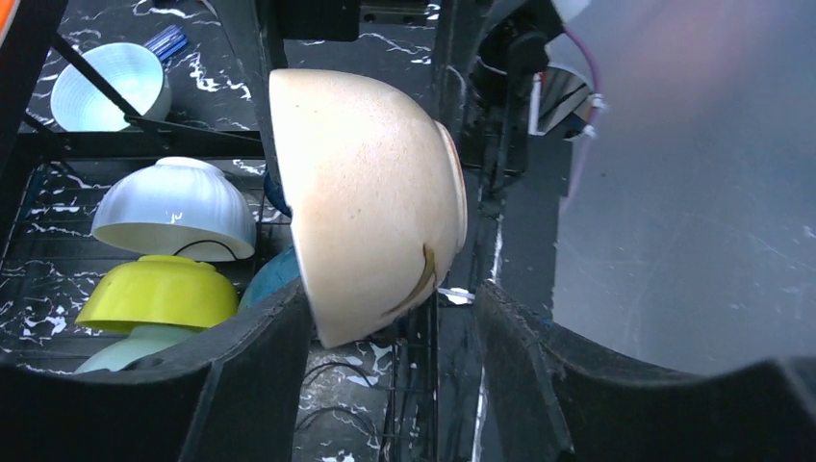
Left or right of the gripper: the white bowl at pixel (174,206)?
Left.
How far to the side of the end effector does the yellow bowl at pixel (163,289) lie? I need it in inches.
6.2 in to the left.
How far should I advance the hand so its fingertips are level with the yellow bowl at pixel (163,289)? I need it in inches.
2.7 in.
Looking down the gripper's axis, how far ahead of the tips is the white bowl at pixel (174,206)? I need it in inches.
4.6 in.
